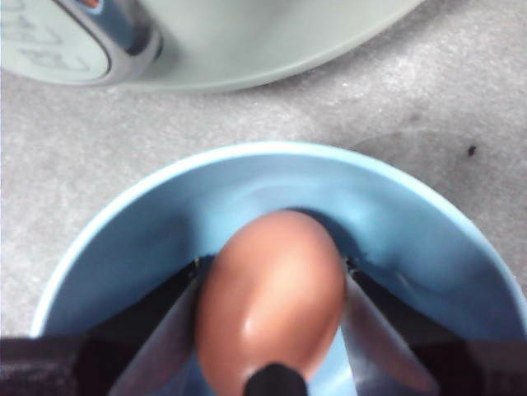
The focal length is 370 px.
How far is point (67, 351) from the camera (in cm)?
5.6
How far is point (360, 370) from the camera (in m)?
0.106
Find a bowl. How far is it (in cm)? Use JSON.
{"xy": [387, 220], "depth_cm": 11.3}
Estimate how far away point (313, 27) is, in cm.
10.3
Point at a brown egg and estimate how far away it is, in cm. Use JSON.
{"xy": [272, 303], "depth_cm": 9.7}
